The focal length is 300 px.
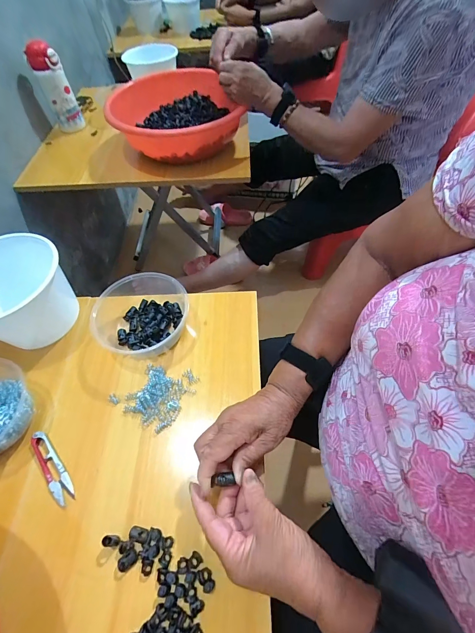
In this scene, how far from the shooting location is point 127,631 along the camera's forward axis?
30.1cm

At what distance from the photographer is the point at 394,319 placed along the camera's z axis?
0.238m

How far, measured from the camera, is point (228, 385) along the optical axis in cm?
44.3

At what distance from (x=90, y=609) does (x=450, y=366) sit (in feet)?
1.379

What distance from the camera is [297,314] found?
3.606 ft

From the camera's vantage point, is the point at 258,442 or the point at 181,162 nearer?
the point at 258,442

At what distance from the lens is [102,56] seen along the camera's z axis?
118.2cm

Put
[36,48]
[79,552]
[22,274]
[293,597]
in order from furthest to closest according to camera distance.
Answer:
[36,48] → [22,274] → [79,552] → [293,597]

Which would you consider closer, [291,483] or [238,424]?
[238,424]

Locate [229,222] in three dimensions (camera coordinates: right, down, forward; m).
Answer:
(-0.036, -0.424, 1.351)

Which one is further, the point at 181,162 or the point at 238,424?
the point at 181,162

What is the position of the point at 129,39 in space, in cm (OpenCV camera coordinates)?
(-46.1, -118.8, 128.0)

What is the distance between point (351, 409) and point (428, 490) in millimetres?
96

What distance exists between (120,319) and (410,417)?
1.428 feet

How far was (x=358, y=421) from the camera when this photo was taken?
0.938 ft

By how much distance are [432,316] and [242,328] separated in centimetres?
30.3

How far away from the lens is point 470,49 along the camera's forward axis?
0.550 m

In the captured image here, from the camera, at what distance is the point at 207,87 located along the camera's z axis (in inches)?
31.35

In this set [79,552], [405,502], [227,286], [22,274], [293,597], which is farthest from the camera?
[227,286]

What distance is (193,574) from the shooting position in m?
0.316

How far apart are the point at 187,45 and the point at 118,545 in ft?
5.613

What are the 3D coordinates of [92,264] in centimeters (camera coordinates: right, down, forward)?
(-53.4, -19.1, 110.4)

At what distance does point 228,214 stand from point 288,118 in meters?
0.704
